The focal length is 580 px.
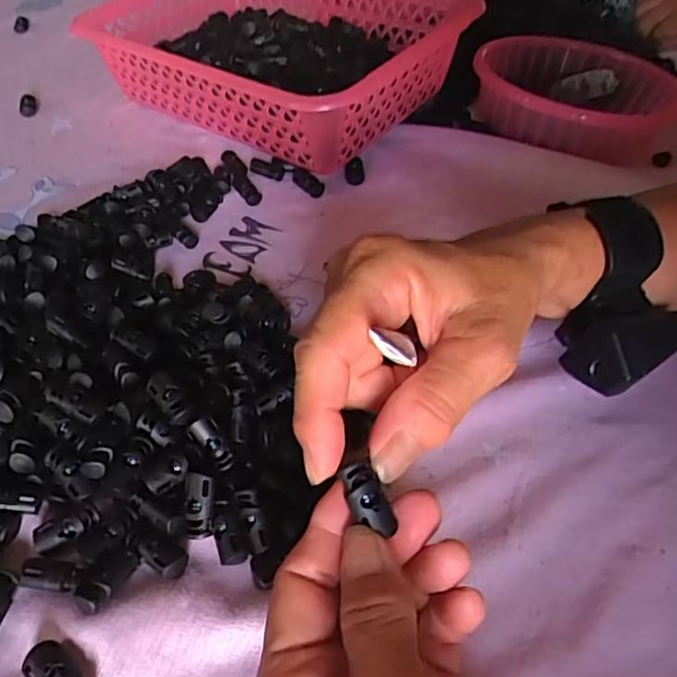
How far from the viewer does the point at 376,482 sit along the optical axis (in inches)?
7.95

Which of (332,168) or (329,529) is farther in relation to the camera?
(332,168)

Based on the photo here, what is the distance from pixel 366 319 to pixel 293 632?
0.341 feet

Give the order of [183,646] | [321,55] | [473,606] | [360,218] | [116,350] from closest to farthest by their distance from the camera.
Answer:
[473,606], [183,646], [116,350], [360,218], [321,55]

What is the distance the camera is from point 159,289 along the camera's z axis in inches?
13.54

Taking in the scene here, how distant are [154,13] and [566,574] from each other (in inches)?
22.47

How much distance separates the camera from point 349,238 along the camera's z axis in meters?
0.406

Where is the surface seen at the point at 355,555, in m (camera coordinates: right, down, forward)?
(0.005, 0.071, 0.190)

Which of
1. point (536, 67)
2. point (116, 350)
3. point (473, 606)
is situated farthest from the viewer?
point (536, 67)

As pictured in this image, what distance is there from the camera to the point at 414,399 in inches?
8.08

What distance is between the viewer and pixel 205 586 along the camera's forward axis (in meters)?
0.235

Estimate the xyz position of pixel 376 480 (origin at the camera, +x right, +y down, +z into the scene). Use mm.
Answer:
(13, 49, 202)

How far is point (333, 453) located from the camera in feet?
0.648

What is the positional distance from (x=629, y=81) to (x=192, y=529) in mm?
528

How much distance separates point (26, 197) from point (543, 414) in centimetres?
38.5

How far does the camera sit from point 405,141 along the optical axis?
1.580 feet

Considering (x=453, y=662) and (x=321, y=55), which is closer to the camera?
(x=453, y=662)

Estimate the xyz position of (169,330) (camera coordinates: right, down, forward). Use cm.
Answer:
(-9.3, -0.4, 31.4)

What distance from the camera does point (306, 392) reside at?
0.647 ft

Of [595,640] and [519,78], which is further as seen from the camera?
[519,78]

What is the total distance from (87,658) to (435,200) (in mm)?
356

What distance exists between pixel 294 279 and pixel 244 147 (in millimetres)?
160

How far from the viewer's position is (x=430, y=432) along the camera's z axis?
0.675ft
